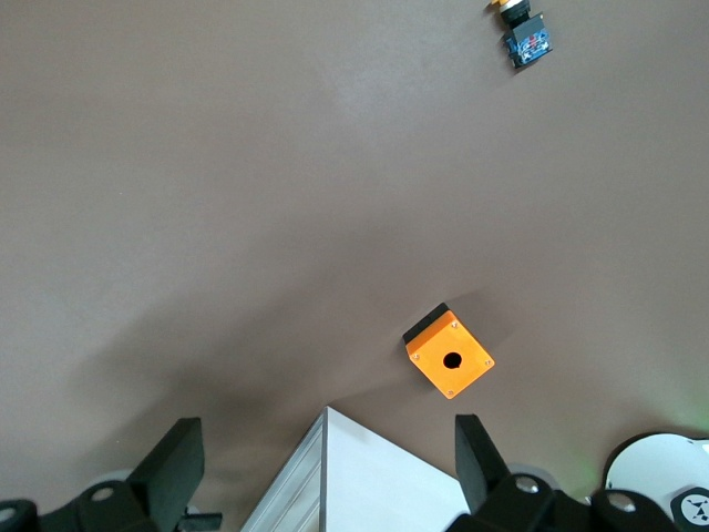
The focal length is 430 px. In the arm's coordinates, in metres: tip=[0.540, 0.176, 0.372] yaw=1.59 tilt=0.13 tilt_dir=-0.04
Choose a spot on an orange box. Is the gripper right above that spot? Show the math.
Orange box: at (441, 348)
Spot straight below the gripper: (347, 243)
Gap right in the image: about 0.109 m
Gap up in the image: about -0.114 m
Image right, in the arm's axes = (cos(yaw), sin(yaw)) = (cos(1.59), sin(1.59)) = (-0.019, 1.000)
Image up, in the arm's axes = (-sin(yaw), cos(yaw)) = (-1.000, -0.019)
Move = gap right * image right + gap up * image up = 0.109 * (-0.019, 1.000) + (-0.114) * (-1.000, -0.019) = (0.112, 0.111) m
New position = tip + move = (0.540, 0.176) + (0.112, 0.111) = (0.652, 0.287) m
Distance to move = sqrt(0.112^2 + 0.111^2) = 0.158 m
Lined up (within 0.02 m)? 0.158 >= 0.02, so no
